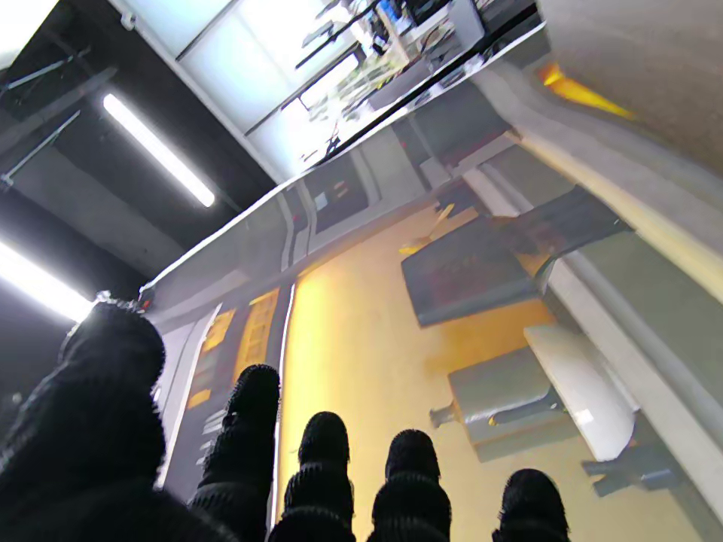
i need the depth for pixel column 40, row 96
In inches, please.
115.9
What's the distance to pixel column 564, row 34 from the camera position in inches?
24.6
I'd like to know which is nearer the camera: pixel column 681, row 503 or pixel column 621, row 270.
pixel column 681, row 503
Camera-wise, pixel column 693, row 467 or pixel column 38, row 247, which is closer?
pixel column 693, row 467
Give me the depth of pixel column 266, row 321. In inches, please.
27.3
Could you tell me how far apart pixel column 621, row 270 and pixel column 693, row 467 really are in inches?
7.7
